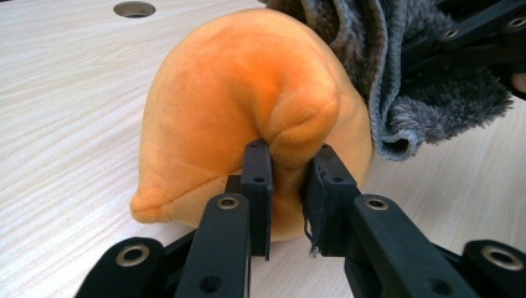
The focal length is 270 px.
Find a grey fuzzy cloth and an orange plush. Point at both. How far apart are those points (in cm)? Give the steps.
Grey fuzzy cloth: at (422, 114), depth: about 13.5 cm
Orange plush: at (252, 83), depth: about 9.3 cm
Difference in the image plane: about 8.4 cm
Depth difference = 13.5 - 9.3 = 4.2 cm
Straight-line distance = sqrt(difference in the image plane^2 + depth difference^2) = sqrt(8.4^2 + 4.2^2) = 9.4 cm
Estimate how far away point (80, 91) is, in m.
0.231
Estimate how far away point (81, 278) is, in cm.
14.0
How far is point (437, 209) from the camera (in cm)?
20.2
